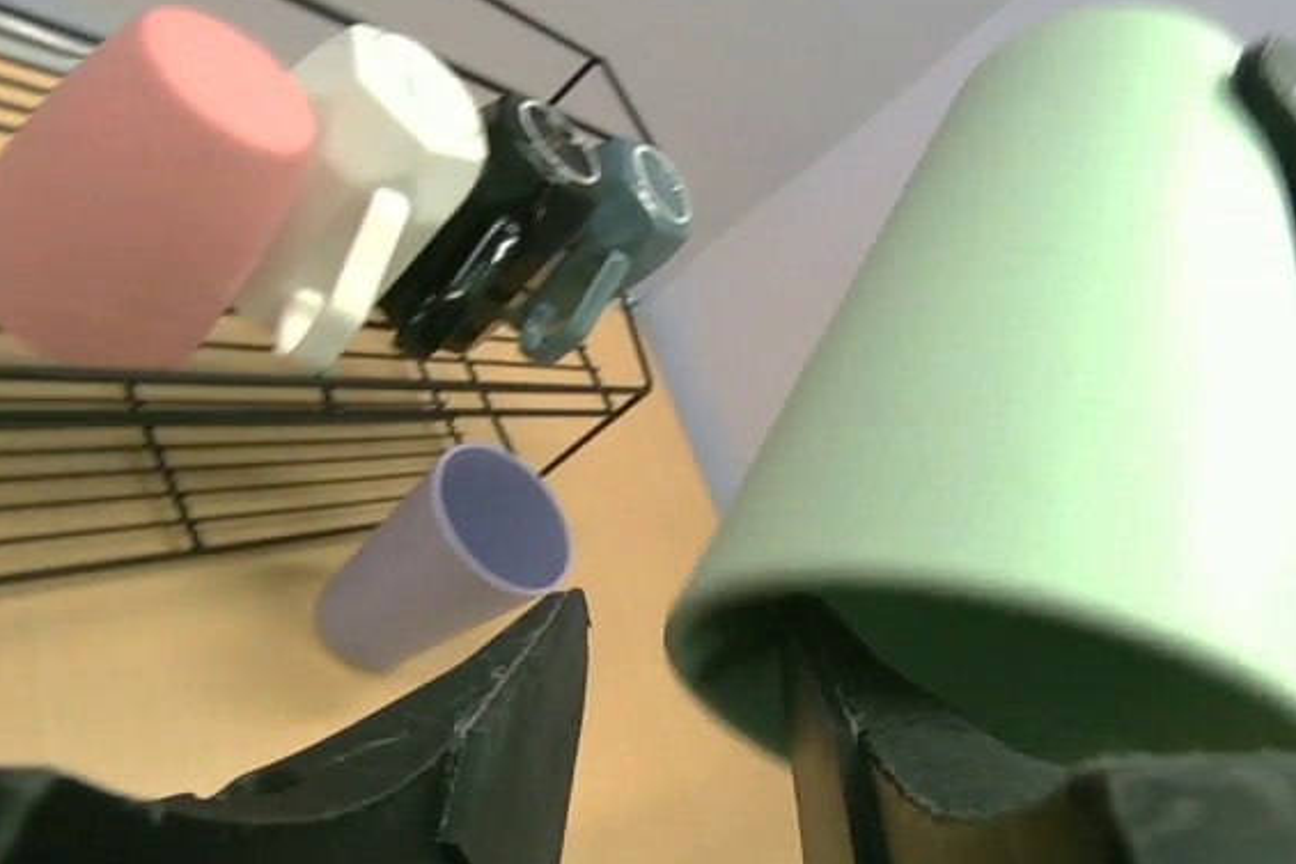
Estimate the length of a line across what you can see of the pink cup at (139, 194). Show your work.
Real size ≈ 12.1 cm
Edge pixels: (30, 344), (252, 41)
Size in pixels = √((252 - 30)² + (344 - 41)²) = 376 px
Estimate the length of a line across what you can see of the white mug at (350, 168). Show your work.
Real size ≈ 12.6 cm
Edge pixels: (238, 310), (436, 60)
Size in pixels = √((436 - 238)² + (310 - 60)²) = 319 px
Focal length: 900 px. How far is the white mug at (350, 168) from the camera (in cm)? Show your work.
Depth = focal length × real size / size in pixels = 900 × 12.6 / 319 = 35.5 cm
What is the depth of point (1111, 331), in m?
0.108
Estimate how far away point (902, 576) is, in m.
0.093
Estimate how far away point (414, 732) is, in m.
0.088
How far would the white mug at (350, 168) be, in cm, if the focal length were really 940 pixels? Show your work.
Depth = focal length × real size / size in pixels = 940 × 12.6 / 319 = 37.1 cm
